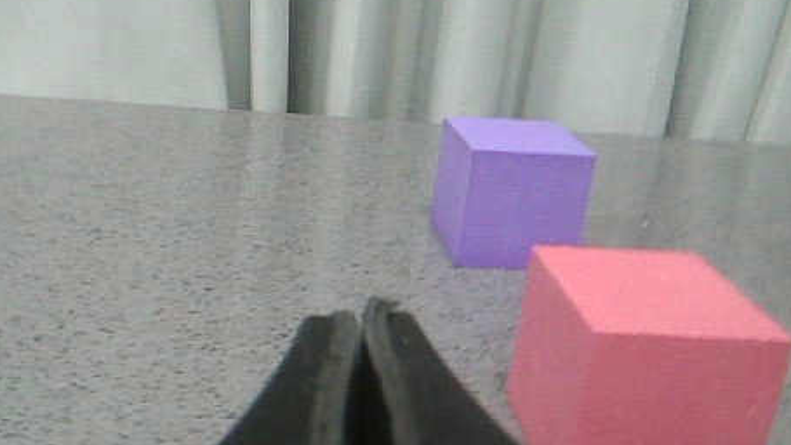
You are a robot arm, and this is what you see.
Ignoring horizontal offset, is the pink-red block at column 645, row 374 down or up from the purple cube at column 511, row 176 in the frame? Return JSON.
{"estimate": "down"}

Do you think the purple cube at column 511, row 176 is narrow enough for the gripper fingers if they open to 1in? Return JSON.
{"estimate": false}

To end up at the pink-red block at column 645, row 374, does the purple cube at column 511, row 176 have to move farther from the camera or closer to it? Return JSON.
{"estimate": "closer"}

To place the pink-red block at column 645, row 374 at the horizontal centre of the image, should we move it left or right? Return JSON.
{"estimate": "left"}

